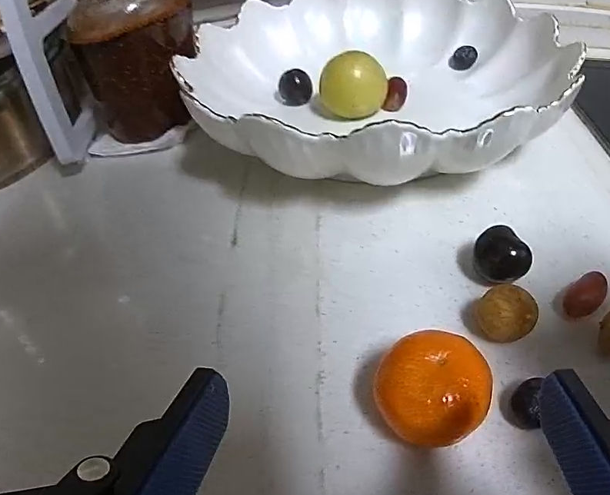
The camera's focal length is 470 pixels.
Prompt: what depth is the counter at x=81, y=301 at
A) 671 millimeters B) 415 millimeters C) 256 millimeters
Response: C)

Prompt: For the point at x=326, y=350 and the point at x=132, y=210, which is farther from the camera?
A) the point at x=132, y=210 B) the point at x=326, y=350
Response: A)

Prompt: Can you estimate how far the counter at x=81, y=301 is from the point at x=132, y=210?
A) 78 millimeters B) 48 millimeters C) 29 millimeters
Response: A)

